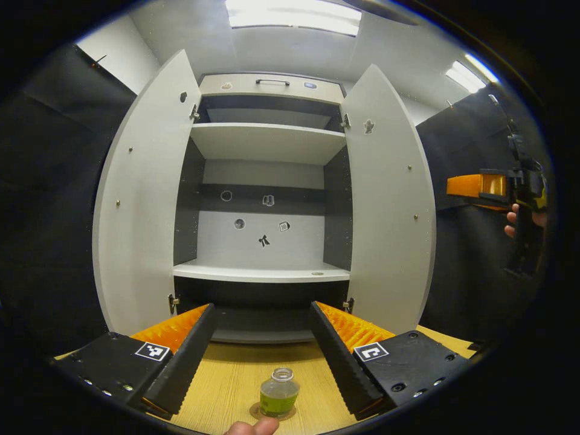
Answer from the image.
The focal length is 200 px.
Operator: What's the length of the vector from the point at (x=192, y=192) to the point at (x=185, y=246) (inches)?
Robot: About 7.6 inches
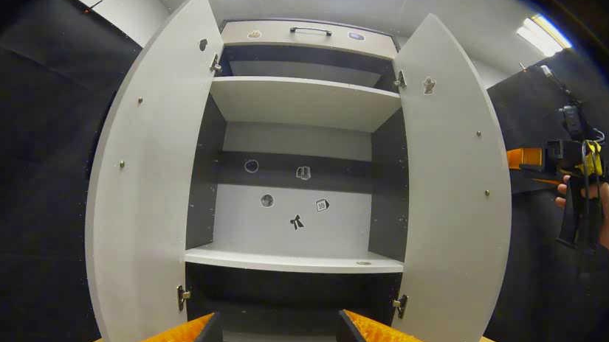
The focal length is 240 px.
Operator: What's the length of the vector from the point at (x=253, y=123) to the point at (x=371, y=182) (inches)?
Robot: About 16.4 inches
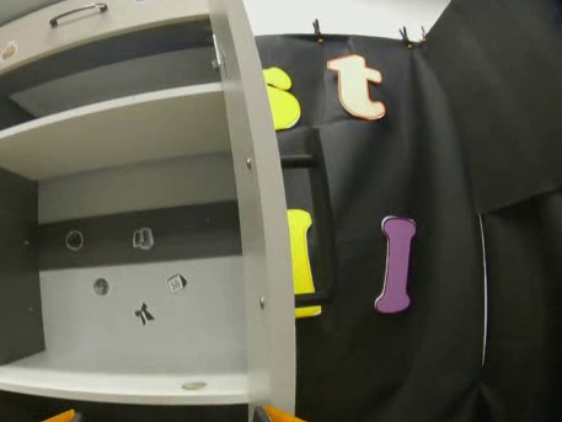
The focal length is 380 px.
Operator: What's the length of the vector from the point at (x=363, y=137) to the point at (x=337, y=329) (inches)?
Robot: About 23.6 inches
